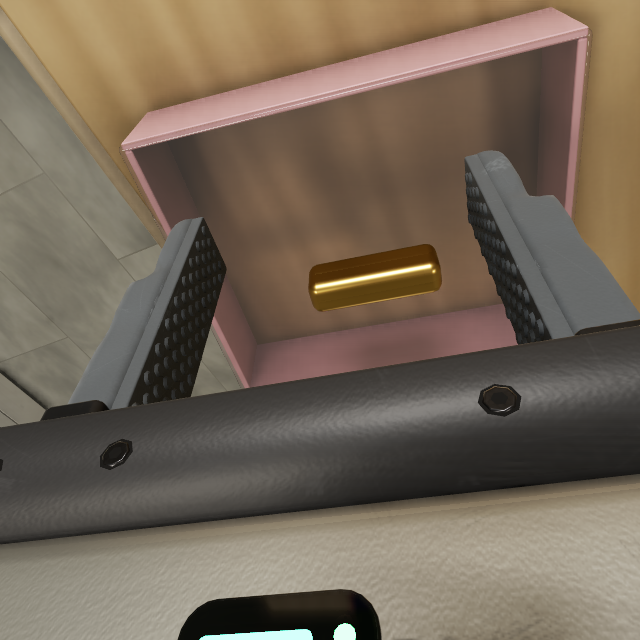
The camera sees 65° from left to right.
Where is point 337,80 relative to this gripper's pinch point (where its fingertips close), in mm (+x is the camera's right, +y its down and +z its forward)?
(1, -50, 18)

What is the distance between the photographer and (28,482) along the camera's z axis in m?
0.07

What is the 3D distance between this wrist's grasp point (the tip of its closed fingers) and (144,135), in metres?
0.08

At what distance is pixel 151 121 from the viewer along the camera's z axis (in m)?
0.19

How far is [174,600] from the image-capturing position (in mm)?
50

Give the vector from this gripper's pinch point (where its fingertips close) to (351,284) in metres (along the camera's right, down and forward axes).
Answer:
(0.007, 0.018, 0.035)

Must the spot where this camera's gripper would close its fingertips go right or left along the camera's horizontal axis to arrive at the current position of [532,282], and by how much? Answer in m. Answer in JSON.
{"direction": "right", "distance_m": 0.034}

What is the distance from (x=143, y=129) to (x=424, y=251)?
0.365 ft

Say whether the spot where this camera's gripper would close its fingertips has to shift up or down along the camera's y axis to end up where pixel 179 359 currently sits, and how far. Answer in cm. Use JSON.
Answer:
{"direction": "down", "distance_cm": 4.0}

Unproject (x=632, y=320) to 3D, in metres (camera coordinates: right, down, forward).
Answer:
(0.048, 0.000, 0.077)

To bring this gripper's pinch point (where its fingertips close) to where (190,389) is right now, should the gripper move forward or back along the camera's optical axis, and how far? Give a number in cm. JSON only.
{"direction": "back", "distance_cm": 2.8}

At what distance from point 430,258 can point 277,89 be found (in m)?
0.08

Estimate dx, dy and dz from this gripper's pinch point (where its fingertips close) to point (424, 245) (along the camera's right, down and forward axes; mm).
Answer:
(35, 3, 39)

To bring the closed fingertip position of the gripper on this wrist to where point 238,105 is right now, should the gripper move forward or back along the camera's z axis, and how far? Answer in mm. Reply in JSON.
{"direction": "forward", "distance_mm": 24}

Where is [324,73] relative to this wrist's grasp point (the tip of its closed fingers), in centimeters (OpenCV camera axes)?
(-0.3, -5.7, 2.9)

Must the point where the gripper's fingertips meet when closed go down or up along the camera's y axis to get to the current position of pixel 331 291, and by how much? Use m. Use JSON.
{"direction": "down", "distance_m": 0.020}

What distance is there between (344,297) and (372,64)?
0.08 meters

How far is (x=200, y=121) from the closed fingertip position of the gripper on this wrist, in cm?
6.2

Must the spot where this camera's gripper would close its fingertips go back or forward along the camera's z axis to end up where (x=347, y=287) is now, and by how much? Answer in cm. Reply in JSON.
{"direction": "forward", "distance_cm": 3.5}

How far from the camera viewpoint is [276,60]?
0.608 ft
